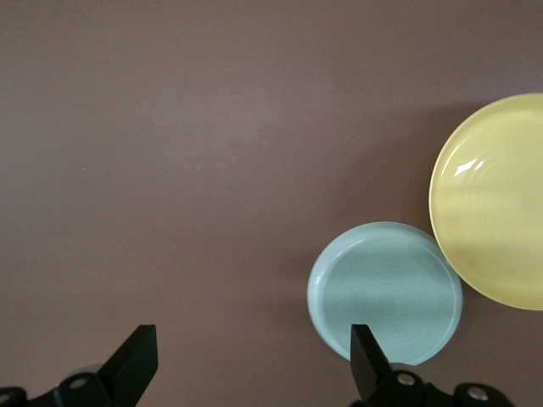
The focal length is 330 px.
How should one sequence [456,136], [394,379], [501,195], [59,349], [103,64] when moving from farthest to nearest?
[59,349]
[103,64]
[501,195]
[456,136]
[394,379]

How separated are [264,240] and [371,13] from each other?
0.29m

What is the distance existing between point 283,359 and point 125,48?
436 millimetres

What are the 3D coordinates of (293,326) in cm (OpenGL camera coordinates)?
(2.5, -14.9, -41.0)

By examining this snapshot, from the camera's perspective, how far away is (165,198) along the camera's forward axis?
1.355ft

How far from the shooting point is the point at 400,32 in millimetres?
375

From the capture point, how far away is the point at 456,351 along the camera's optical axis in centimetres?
39.4

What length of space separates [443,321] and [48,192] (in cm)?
50.8

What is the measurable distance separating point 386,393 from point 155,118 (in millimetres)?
395

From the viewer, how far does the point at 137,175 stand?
0.41 m

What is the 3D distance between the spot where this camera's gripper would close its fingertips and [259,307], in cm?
25.6

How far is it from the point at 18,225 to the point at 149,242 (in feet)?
0.60

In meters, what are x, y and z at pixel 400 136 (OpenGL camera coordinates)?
(0.147, 0.083, -0.383)

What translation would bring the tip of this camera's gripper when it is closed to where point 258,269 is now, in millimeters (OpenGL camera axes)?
(-9, -15, -245)

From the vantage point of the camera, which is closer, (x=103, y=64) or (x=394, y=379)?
(x=394, y=379)

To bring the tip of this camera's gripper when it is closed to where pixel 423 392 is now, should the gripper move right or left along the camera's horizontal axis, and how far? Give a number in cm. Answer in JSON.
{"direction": "right", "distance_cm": 5.5}

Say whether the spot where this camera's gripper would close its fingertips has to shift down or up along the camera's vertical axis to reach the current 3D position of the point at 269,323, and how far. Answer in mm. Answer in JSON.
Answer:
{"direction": "down", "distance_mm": 84}

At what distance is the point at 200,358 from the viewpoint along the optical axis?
0.42 metres

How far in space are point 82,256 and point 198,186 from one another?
18.2 centimetres

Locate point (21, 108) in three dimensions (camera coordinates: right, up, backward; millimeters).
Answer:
(-327, 127, -422)

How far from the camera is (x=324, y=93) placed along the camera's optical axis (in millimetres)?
388

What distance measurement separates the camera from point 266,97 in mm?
394

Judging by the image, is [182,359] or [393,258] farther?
[182,359]

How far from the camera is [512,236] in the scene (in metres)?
0.36

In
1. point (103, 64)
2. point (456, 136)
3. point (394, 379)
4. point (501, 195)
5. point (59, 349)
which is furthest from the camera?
point (59, 349)

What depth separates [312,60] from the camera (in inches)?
15.20
